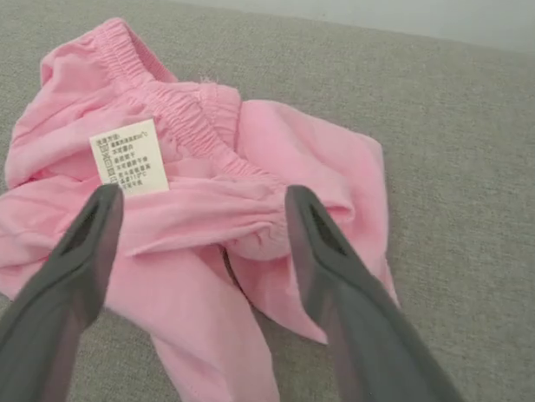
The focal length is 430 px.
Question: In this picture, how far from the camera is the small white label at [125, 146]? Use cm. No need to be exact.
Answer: I'd say 16cm.

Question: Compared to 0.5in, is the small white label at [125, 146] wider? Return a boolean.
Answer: True

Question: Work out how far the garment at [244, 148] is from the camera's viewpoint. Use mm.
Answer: About 208mm from the camera.

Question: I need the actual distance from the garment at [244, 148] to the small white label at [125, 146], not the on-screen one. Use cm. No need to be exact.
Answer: Around 7cm.

